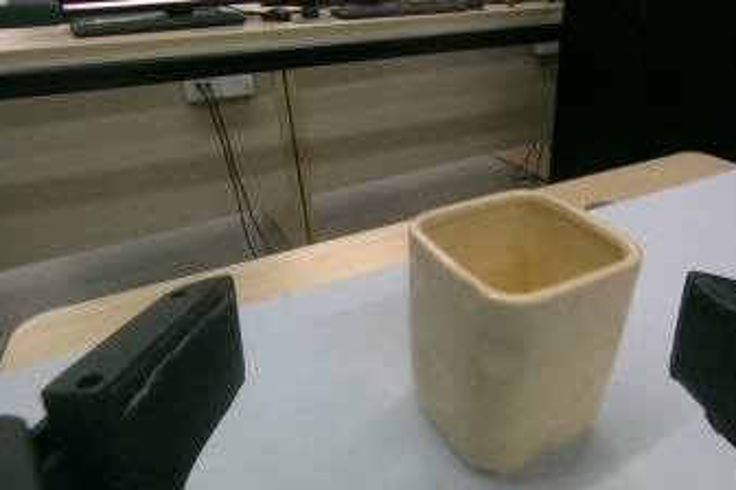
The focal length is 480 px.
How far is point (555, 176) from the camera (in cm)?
147.4
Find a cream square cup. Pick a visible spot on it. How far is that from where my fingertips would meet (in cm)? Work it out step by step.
Where the fingertips would meet: at (451, 293), depth: about 11.4 cm
Cream square cup: at (524, 270), depth: about 26.4 cm
Ahead = object depth - fingertip depth = 26.4 - 11.4 = 15.0 cm
Right of the fingertips: about 5.4 cm
Down from the fingertips: about -0.3 cm
Straight-line distance = sqrt(ahead^2 + right^2 + down^2) = sqrt(15.0^2 + 5.4^2 + (-0.3)^2) = 15.9 cm
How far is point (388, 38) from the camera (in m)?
1.007
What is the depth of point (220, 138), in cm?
128.1
